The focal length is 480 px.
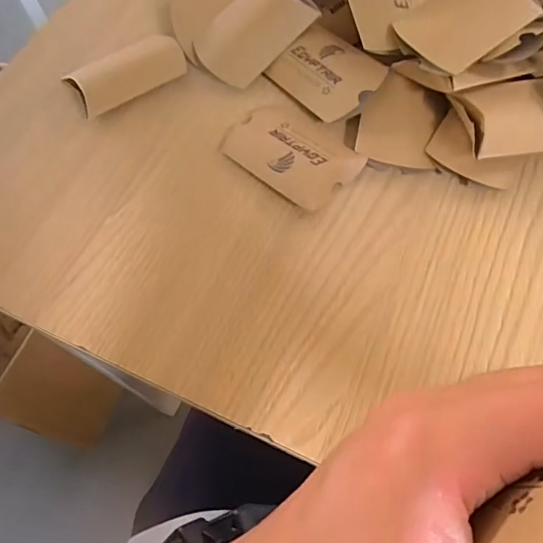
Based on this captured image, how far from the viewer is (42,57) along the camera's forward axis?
37.4 cm

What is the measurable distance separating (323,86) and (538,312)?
20.4 cm

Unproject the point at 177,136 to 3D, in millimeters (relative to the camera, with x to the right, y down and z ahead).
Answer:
(-68, -98, 346)

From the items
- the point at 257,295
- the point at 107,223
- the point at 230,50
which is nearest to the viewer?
the point at 257,295

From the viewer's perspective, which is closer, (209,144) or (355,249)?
(355,249)

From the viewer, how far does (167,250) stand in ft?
1.011

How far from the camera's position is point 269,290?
0.291 meters

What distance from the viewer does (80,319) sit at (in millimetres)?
287

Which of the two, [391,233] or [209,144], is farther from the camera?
[209,144]

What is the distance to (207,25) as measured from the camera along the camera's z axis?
36.2 cm

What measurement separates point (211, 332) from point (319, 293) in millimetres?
68

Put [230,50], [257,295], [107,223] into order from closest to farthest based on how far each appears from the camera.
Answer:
[257,295] < [107,223] < [230,50]

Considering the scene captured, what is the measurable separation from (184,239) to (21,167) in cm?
13.2

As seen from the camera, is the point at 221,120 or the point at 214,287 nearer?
the point at 214,287

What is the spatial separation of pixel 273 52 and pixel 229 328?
0.210 m

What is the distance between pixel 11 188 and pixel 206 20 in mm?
189

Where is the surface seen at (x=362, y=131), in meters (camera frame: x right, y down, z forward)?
(0.062, -0.095, 0.324)

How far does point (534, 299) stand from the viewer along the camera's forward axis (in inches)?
11.51

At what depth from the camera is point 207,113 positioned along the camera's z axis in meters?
0.350

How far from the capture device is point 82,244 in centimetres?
30.9

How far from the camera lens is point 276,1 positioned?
351mm

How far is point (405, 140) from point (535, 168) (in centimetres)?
8.6

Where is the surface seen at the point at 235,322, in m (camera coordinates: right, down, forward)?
(-0.021, 0.030, 0.283)
